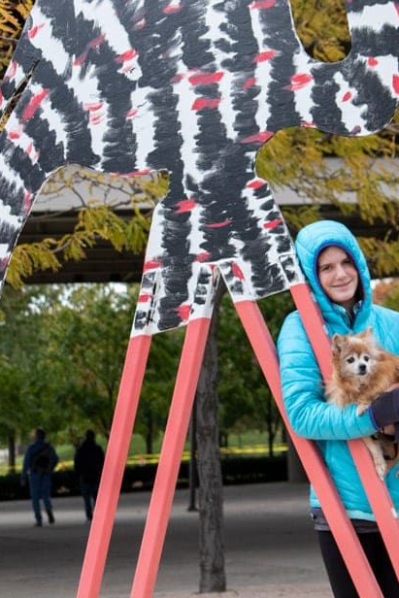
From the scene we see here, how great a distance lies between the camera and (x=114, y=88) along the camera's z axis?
4479 millimetres

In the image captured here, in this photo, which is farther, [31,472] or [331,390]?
[31,472]

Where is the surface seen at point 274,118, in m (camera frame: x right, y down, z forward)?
(0.26, -0.62, 4.33)

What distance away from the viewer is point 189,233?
173 inches

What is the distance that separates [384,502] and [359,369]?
0.43 meters

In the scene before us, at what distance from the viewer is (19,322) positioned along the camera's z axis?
3757cm

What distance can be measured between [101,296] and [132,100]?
3079cm

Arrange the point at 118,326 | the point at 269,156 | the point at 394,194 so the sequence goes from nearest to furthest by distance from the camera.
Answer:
1. the point at 269,156
2. the point at 394,194
3. the point at 118,326

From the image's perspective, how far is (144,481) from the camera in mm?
34141

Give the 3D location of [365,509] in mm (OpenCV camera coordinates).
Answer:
(541, 684, 4100)

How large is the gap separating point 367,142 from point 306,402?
6814 mm

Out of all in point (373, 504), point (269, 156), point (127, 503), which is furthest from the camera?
point (127, 503)

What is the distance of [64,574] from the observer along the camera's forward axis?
13.2m

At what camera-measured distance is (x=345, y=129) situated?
4251 mm

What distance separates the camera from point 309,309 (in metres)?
4.17

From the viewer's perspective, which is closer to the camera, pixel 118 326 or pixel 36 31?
pixel 36 31

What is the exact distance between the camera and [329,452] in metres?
4.13

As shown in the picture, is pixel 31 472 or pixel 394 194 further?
pixel 31 472

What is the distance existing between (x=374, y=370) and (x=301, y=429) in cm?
31

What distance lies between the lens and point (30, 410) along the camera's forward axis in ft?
119

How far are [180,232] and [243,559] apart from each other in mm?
9947

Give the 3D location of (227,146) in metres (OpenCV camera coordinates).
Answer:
(0.10, -0.53, 4.37)

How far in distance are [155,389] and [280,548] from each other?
18.4 m
